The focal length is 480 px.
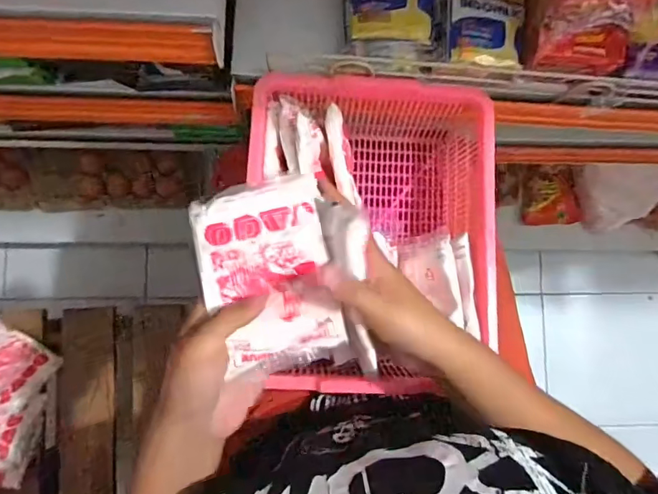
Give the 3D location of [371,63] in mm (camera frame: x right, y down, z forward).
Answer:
(41, -175, 459)

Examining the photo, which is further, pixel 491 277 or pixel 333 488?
pixel 491 277

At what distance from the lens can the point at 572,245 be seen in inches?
40.28

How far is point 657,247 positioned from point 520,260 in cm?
28.6

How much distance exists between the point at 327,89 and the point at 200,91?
140mm

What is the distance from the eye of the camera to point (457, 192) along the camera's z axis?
0.51 m

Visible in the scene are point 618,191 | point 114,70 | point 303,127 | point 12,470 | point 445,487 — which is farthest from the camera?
point 618,191

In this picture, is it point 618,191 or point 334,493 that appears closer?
point 334,493

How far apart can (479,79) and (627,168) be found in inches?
24.43

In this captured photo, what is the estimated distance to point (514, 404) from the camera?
1.114 feet

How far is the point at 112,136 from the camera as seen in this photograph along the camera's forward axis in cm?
67.0

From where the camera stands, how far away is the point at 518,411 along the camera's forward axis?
1.108 ft

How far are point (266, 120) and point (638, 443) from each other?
127.3 centimetres

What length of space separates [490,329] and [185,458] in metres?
0.28

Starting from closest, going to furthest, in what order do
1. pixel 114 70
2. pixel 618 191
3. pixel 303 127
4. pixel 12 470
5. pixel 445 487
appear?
1. pixel 445 487
2. pixel 303 127
3. pixel 114 70
4. pixel 12 470
5. pixel 618 191

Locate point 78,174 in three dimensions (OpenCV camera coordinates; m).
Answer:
(-0.498, -0.144, 0.969)

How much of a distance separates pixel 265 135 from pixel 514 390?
0.31m

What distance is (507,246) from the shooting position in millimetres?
1067

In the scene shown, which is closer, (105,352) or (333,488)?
(333,488)

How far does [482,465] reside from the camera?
0.28m

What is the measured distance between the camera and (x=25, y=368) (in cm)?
63.9

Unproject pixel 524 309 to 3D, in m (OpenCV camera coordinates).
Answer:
(0.486, 0.154, 1.174)

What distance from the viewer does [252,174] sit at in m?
0.46
